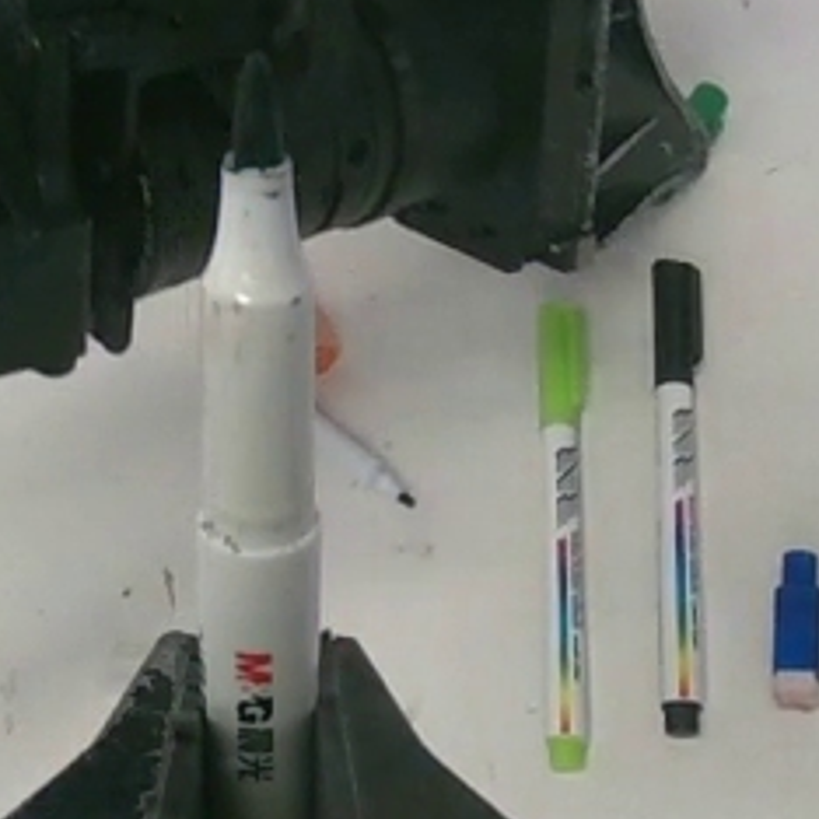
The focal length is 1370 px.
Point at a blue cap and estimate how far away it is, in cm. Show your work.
Position in the image: (799, 628)
Edges: (798, 551), (798, 708)
Span in pixels = 708 - 551 = 157 px
True span: about 4.1 cm
Depth = focal length * true span / span in pixels = 1370 * 4.1 / 157 = 35.8 cm
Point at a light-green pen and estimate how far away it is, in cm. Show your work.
Position in the image: (565, 533)
Edges: (562, 302), (567, 771)
Span in pixels = sqrt((567 - 562)^2 + (771 - 302)^2) = 469 px
True span: about 13.8 cm
Depth = focal length * true span / span in pixels = 1370 * 13.8 / 469 = 40.3 cm
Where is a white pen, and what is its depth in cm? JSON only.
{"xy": [260, 411], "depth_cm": 9.8}
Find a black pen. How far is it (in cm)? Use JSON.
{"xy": [677, 498], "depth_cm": 37.2}
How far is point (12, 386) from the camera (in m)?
0.52
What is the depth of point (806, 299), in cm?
38.5
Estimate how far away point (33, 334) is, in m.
0.28
